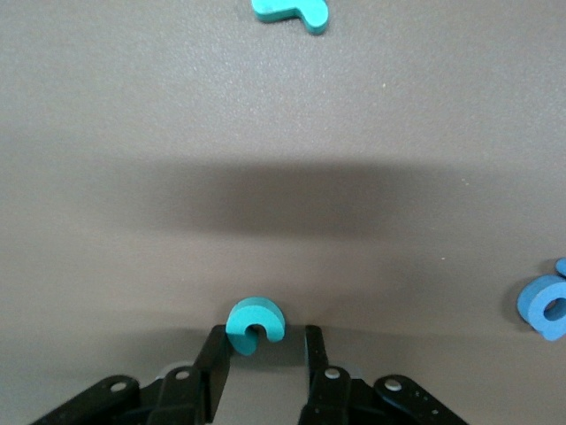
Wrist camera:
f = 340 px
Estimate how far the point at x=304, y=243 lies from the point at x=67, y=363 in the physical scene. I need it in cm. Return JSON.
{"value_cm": 12.6}

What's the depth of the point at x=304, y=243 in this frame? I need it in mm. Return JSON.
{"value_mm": 145}

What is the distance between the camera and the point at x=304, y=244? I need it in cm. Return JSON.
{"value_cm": 14.5}

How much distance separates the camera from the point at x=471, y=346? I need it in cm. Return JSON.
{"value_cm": 15.6}

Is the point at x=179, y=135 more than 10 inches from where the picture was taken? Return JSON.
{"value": false}

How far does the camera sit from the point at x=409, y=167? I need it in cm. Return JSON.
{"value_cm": 13.7}

